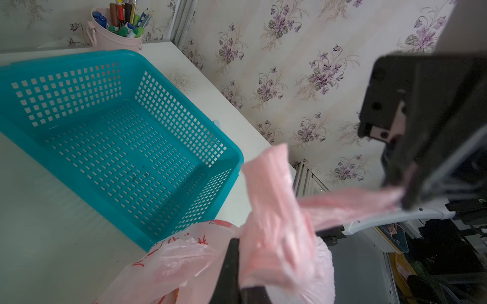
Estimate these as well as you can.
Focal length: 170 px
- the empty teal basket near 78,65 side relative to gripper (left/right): left
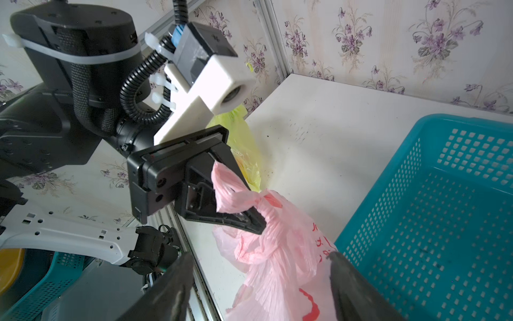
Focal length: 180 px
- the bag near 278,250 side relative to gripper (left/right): right
